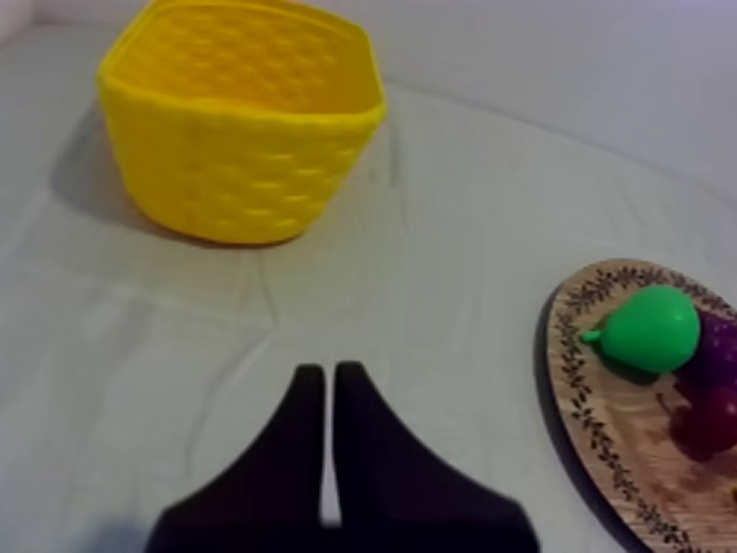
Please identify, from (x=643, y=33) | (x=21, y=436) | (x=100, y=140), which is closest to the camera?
(x=21, y=436)

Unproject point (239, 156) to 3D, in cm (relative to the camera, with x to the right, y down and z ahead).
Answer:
(-7.8, -7.3, 33.4)

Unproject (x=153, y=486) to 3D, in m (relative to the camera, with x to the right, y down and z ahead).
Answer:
(-0.109, 0.108, 0.263)

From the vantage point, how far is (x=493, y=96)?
26.88 inches

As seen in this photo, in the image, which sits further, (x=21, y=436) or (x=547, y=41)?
(x=547, y=41)

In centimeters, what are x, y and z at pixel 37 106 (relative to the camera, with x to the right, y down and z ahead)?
(-32.7, -17.2, 48.0)

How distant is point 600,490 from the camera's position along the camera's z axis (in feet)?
1.027

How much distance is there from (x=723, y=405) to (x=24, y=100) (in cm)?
67.9

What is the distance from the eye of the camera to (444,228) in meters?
0.493

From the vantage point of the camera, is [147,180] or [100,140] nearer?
[147,180]

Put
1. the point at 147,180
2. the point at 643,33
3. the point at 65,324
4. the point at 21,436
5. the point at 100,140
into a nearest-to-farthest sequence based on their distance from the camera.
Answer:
the point at 21,436 → the point at 65,324 → the point at 147,180 → the point at 100,140 → the point at 643,33

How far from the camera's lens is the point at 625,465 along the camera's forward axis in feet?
1.111

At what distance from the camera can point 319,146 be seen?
344 mm

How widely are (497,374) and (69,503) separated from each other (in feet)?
0.921

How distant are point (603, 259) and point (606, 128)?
0.264 meters

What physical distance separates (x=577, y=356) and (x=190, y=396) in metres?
0.273

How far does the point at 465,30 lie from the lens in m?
0.626

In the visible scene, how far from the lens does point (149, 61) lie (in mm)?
423

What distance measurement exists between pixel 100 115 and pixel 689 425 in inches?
22.54

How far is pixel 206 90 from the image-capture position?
1.664 feet

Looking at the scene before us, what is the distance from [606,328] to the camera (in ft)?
1.344

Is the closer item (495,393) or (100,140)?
(495,393)

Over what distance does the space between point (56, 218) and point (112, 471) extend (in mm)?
215
